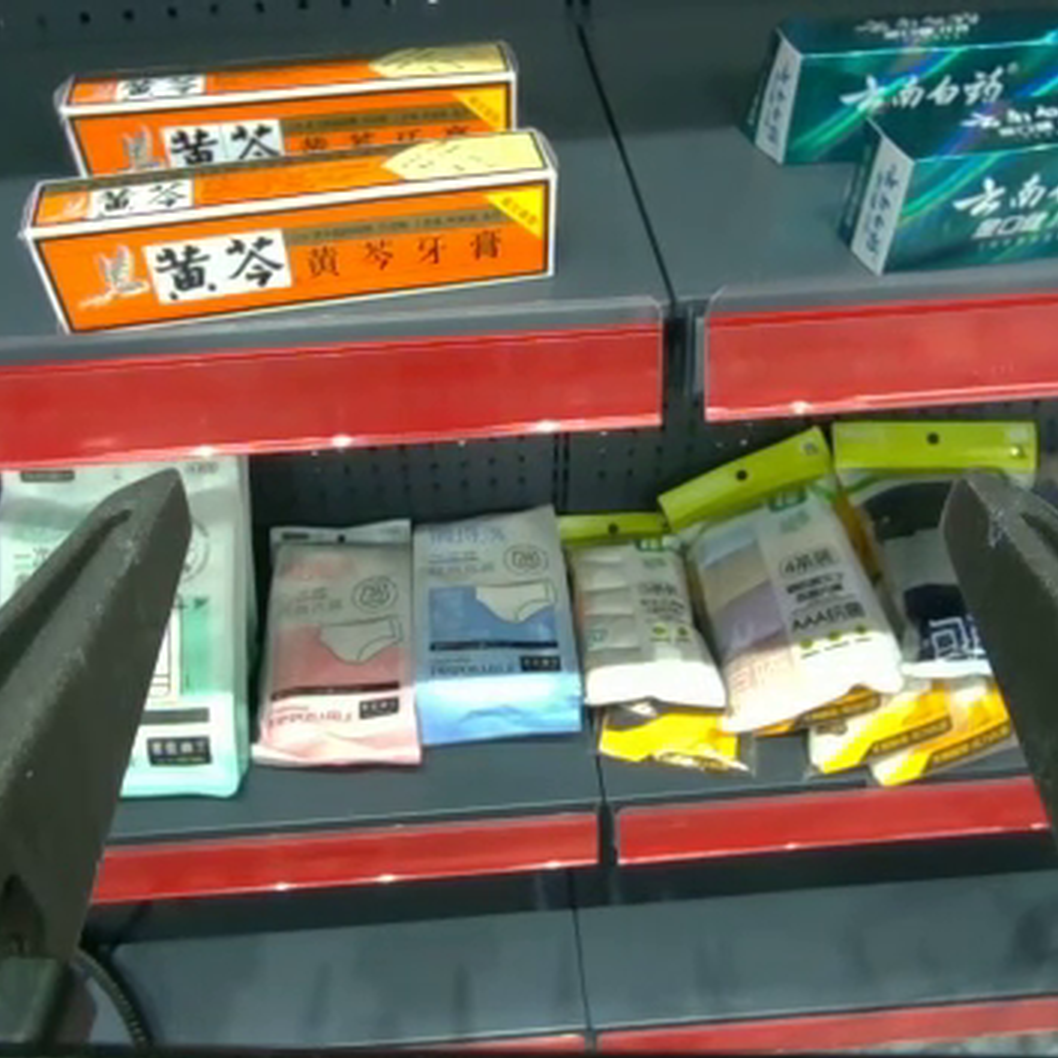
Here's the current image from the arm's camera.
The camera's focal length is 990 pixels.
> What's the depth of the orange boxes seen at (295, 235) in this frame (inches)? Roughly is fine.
14 in
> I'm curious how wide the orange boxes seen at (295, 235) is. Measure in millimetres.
50 mm
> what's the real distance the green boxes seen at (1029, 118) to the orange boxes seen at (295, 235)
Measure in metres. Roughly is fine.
0.27 m
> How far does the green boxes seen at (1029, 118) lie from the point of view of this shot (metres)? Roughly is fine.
0.36 m
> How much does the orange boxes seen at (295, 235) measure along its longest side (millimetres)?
181 mm
